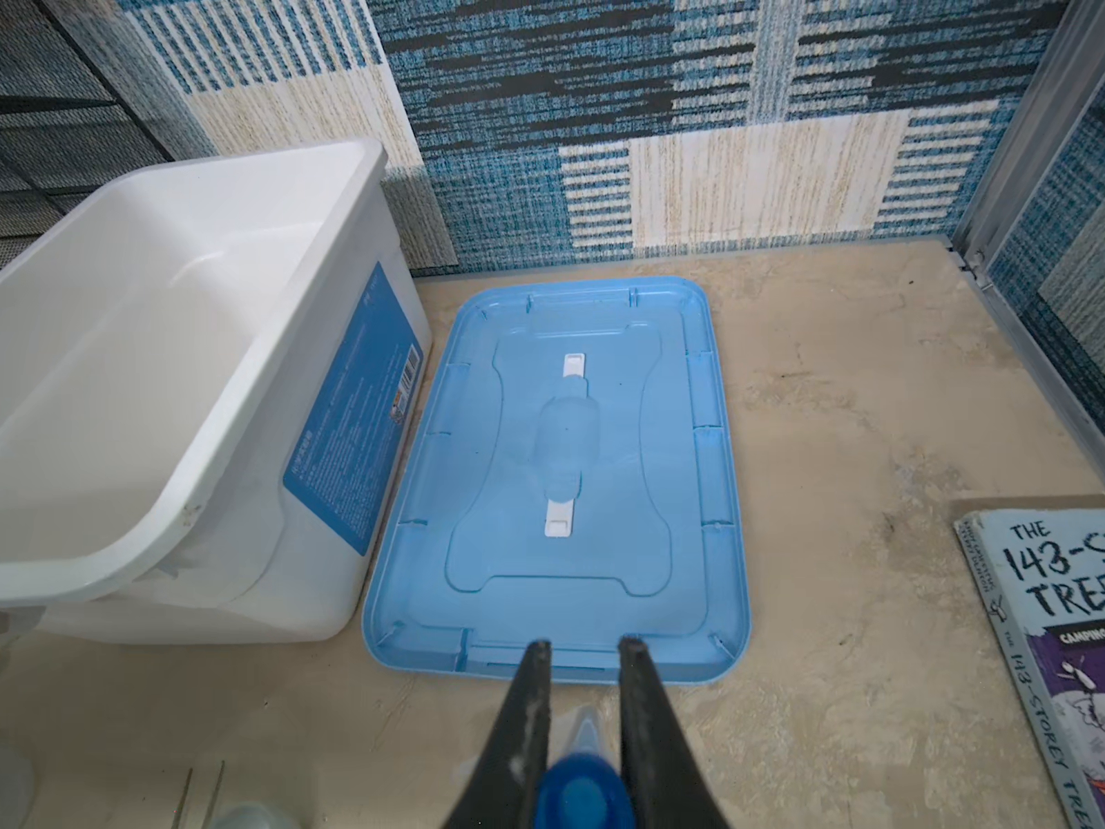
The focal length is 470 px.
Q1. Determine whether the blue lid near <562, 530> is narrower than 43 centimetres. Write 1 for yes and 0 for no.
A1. 1

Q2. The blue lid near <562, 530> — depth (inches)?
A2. Maybe 12.9 inches.

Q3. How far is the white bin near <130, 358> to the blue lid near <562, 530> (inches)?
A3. I get 14.2 inches.

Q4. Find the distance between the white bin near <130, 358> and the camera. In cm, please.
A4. Maybe 36.3 centimetres.

